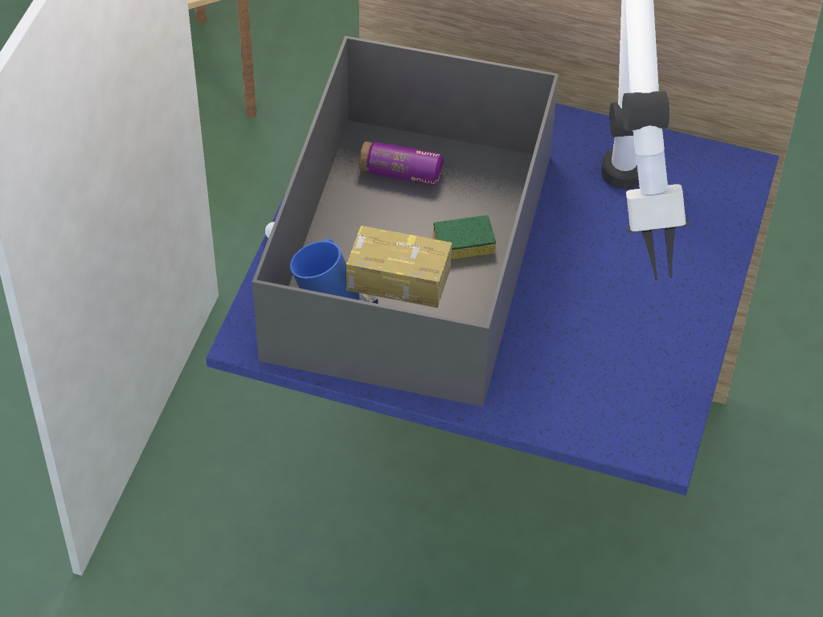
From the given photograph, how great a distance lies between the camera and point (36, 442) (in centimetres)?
437.5

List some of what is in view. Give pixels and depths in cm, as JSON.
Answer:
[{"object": "jar", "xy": [401, 162], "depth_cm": 359.7}, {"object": "box", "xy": [399, 266], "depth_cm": 324.9}]

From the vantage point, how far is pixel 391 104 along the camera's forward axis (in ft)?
12.044

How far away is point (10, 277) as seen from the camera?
3.366 metres

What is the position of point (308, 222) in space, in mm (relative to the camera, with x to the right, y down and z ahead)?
(-188, -158, 3540)

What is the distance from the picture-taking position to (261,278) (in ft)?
10.647

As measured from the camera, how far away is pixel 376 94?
3.661 meters

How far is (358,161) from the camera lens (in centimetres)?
366.9

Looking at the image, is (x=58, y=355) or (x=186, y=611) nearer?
(x=58, y=355)

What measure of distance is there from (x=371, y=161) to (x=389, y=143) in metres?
0.107

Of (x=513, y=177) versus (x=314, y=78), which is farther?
(x=314, y=78)

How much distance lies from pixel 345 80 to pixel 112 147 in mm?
465

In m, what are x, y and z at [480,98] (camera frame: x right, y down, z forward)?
(0.128, -0.390, 3.603)

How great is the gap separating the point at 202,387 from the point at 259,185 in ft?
2.071

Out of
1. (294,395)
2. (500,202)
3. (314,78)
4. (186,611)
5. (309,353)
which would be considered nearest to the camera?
(309,353)

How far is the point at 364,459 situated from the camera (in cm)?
435.8

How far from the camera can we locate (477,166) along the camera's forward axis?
3665mm

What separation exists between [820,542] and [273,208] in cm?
156.0
